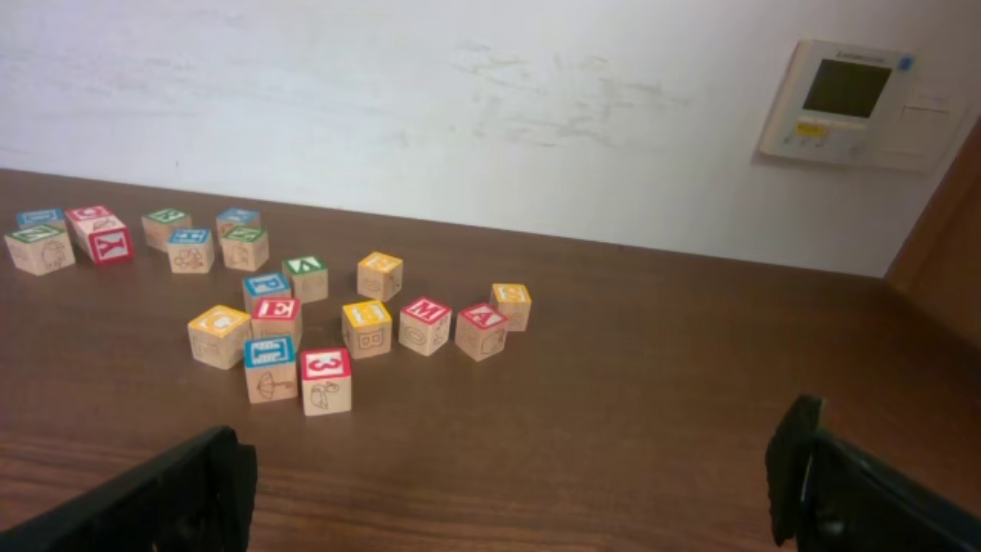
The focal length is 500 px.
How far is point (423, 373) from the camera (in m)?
0.377
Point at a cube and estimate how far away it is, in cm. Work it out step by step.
Location: (482, 325)
Endpoints: (480, 304), (480, 361)
Size in pixels = 361 − 304 = 57 px
Physical size ≈ 4.5 cm
Distance = focal length × physical size / size in pixels = 500 × 4.5 / 57 = 39.5 cm
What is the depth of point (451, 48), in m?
0.531
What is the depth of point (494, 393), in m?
0.369
